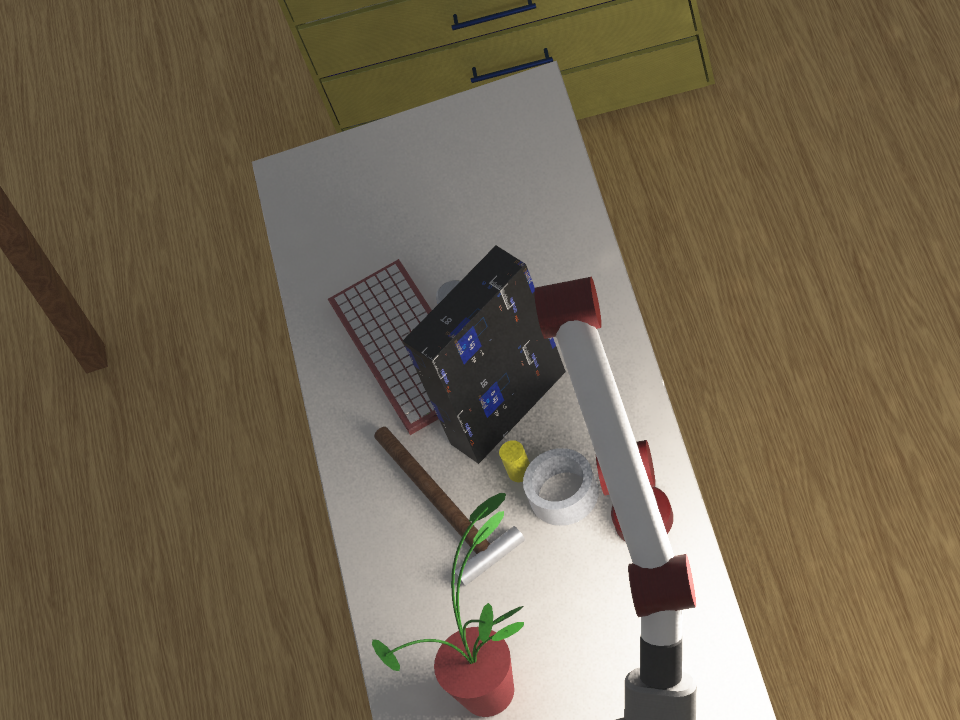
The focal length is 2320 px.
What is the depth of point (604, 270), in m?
3.597
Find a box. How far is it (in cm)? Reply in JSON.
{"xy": [484, 354], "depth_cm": 331.5}
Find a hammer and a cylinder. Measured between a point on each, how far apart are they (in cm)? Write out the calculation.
Hammer: pixel (450, 511), depth ≈ 339.2 cm
Cylinder: pixel (514, 460), depth ≈ 337.3 cm
Difference across the image ≈ 12.0 cm
Depth difference = 339.2 - 337.3 = 1.9 cm
Total distance = sqrt(difference across the image^2 + depth difference^2) = sqrt(12.0^2 + 1.9^2) = 12.1 cm
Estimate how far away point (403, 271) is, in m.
3.668
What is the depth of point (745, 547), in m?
4.178
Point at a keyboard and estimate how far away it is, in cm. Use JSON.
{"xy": [381, 335], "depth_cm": 360.6}
